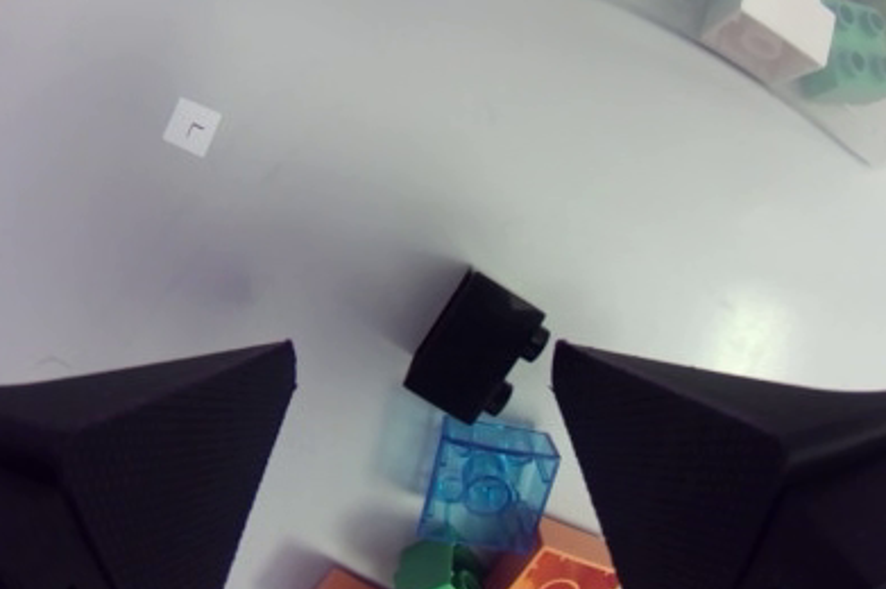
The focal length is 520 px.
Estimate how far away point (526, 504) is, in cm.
11.9
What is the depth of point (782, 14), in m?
0.10
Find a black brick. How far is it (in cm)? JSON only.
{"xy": [479, 343], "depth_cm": 11.3}
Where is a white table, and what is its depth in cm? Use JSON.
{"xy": [66, 23], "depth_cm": 15.7}
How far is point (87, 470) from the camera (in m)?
0.04
